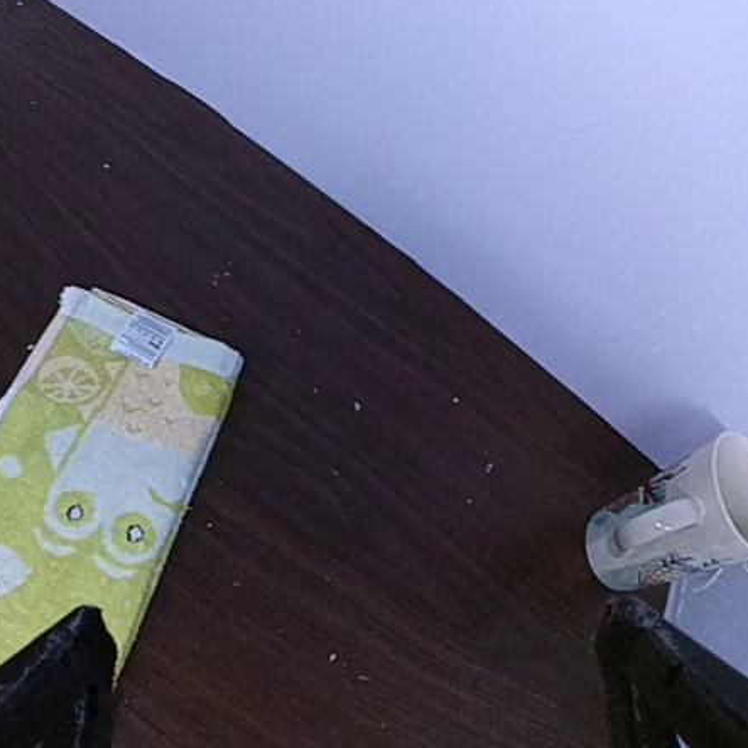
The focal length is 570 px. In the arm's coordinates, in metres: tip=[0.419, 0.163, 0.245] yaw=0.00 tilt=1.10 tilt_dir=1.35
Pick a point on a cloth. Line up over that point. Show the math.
Cloth: pixel (61, 507)
Spot straight below the gripper: (191, 679)
Error right in the image ≈ -0.082 m
Error up in the image ≈ 0.081 m
Image right, in the arm's axes = (cos(yaw), sin(yaw)) = (cos(0.00), sin(0.00)) = (1.000, 0.000)
Image up, in the arm's axes = (-sin(yaw), cos(yaw)) = (0.000, 1.000)
Move = error right × image right + error up × image up = -0.082 × (1.000, 0.000) + 0.081 × (0.000, 1.000) = (-0.082, 0.081) m
Target = tip + move = (0.419, 0.163) + (-0.082, 0.081) = (0.337, 0.244) m
Distance to move = √((-0.082)² + 0.081²) = 0.115 m
Lined up already (within 0.02 m)? 0.115 ≥ 0.02, so no
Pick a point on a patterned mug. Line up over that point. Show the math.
Patterned mug: pixel (710, 512)
Spot straight below the gripper: (191, 679)
Error right in the image ≈ 0.286 m
Error up in the image ≈ 0.080 m
Image right, in the arm's axes = (cos(yaw), sin(yaw)) = (cos(0.00), sin(0.00)) = (1.000, 0.000)
Image up, in the arm's axes = (-sin(yaw), cos(yaw)) = (0.000, 1.000)
Move = error right × image right + error up × image up = 0.286 × (1.000, 0.000) + 0.080 × (0.000, 1.000) = (0.286, 0.080) m
Target = tip + move = (0.419, 0.163) + (0.286, 0.080) = (0.705, 0.243) m
Distance to move = √(0.286² + 0.080²) = 0.297 m
Lined up already (within 0.02 m)? 0.297 ≥ 0.02, so no
